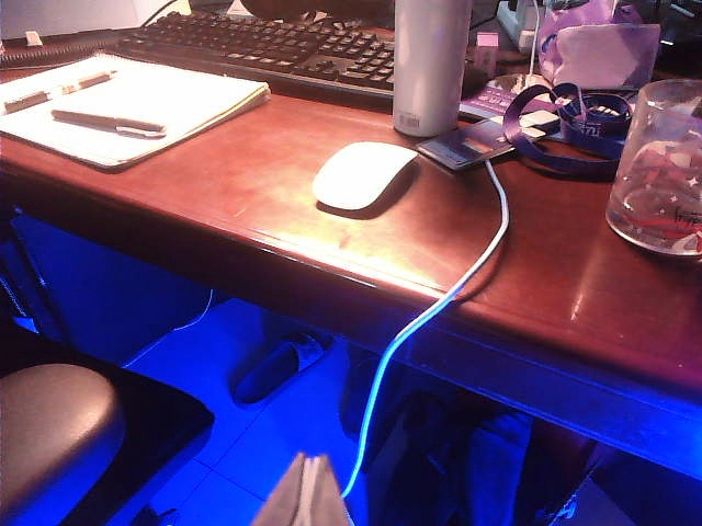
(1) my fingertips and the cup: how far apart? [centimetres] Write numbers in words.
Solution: Twenty-nine centimetres.
